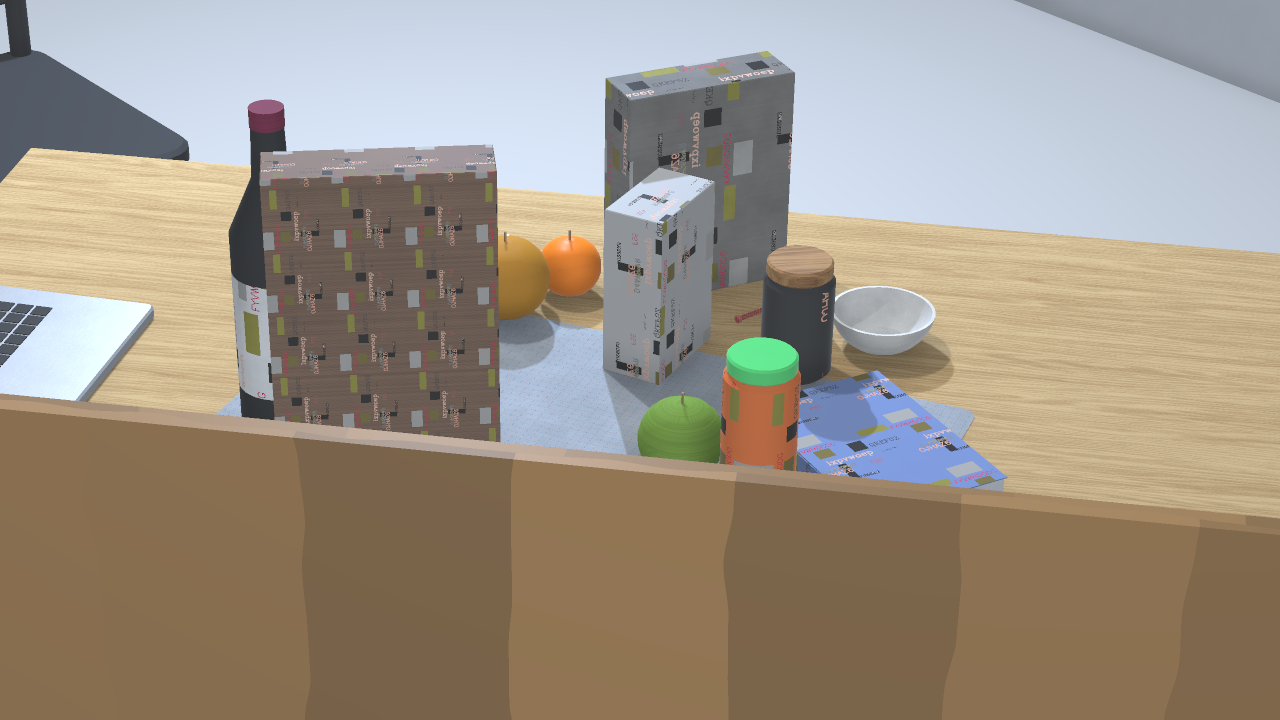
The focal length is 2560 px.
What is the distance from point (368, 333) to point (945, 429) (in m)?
0.519

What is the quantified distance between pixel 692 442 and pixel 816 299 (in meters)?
0.219

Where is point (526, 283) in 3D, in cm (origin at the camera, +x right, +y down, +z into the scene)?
(-10.6, -7.2, 239.4)

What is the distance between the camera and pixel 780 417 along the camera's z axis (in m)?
2.078

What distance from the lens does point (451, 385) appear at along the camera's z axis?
6.944ft

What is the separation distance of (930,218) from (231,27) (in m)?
1.435

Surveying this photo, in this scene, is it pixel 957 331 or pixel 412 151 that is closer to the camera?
pixel 412 151

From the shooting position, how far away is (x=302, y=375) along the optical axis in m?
2.096

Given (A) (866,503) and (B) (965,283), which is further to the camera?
(B) (965,283)

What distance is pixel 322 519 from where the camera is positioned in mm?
1779

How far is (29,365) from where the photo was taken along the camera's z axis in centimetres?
232.4

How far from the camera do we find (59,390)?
228.6cm

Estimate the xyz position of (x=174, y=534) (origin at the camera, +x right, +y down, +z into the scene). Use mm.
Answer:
(-329, 123, 1806)

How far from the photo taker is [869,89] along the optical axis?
4533mm

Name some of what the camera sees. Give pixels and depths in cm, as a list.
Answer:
- jar (801,306): 229.0 cm

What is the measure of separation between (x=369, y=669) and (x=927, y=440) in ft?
1.989

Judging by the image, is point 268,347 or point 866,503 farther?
point 268,347

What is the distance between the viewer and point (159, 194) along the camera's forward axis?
2662mm
